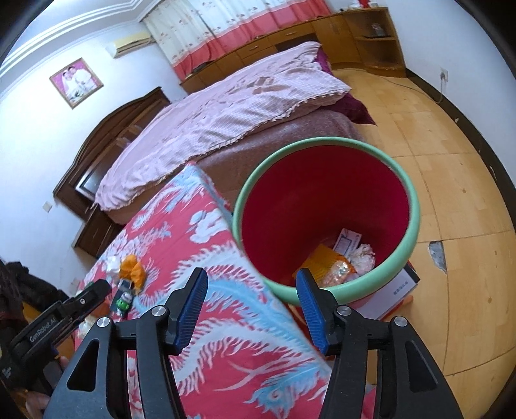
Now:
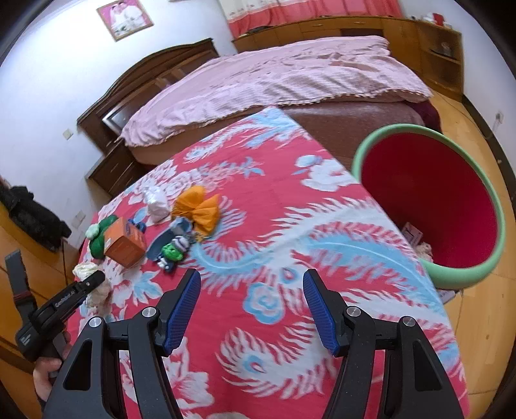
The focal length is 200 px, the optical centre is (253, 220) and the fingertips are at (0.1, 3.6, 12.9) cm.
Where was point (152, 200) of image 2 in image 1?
[109, 269]
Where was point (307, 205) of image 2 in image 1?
[190, 257]
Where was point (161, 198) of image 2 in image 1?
[115, 265]
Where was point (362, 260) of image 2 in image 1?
[217, 295]
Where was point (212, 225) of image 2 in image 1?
[140, 282]
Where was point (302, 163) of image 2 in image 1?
[193, 221]
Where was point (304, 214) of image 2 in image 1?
[187, 265]
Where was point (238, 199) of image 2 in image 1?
[156, 259]
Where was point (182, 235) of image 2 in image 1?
[126, 292]
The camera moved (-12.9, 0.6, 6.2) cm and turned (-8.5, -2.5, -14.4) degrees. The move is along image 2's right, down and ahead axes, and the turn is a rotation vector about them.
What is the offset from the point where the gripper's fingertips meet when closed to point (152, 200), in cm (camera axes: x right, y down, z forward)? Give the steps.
Same point in image 1: (109, 269)
Lens distortion: too large to triangulate
Depth by eye ≈ 25.8 cm
Right of the camera ≈ -14.4 cm
Down from the camera ≈ -2.8 cm
Offset = (right, down, depth) − fingertips = (-14.4, -2.8, 25.8) − (0.1, 3.6, 12.9) = (-14.5, -6.4, 12.9) cm
Is that point where the fingertips would close? no
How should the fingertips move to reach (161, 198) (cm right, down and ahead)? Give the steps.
Same point in image 1: (115, 265)
Lens distortion: too large to triangulate
Depth by eye ≈ 27.4 cm
Right of the camera ≈ -13.8 cm
Down from the camera ≈ -3.4 cm
Offset = (right, down, depth) − fingertips = (-13.8, -3.4, 27.4) − (0.1, 3.6, 12.9) = (-13.9, -7.0, 14.5) cm
Is that point where the fingertips would close? no
